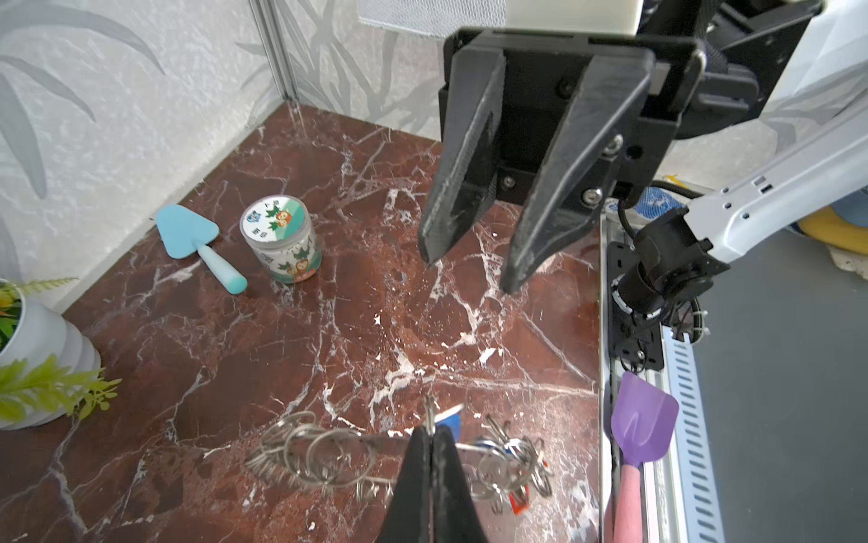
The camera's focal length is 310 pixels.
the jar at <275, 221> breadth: 7.9cm
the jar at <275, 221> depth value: 39.7cm
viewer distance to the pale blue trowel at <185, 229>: 46.8cm
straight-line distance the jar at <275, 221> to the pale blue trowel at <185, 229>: 18.9cm
